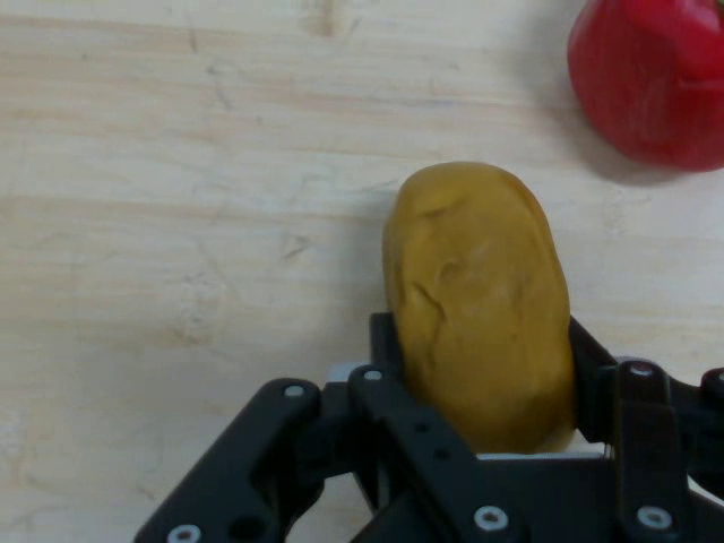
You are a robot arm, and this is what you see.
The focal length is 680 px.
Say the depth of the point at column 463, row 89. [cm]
25.8
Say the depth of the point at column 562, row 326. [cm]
16.8
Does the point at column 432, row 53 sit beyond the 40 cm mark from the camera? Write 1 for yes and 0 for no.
0
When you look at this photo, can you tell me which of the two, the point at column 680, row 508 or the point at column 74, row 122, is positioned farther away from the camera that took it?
point at column 74, row 122
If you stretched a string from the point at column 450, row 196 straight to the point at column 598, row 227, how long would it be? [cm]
8.6
